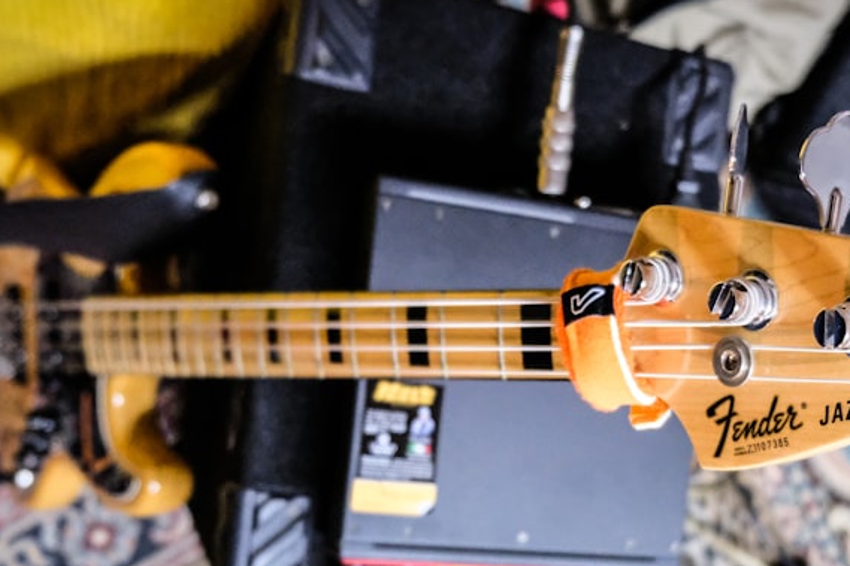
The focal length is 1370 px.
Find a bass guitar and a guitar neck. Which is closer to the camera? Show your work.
Bass guitar: at (662, 339), depth ≈ 59.4 cm
Guitar neck: at (318, 335), depth ≈ 72.0 cm
Compare the depths: 59.4 < 72.0
Closer: bass guitar
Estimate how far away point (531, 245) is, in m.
0.78
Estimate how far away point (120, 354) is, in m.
0.86
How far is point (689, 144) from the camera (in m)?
0.86
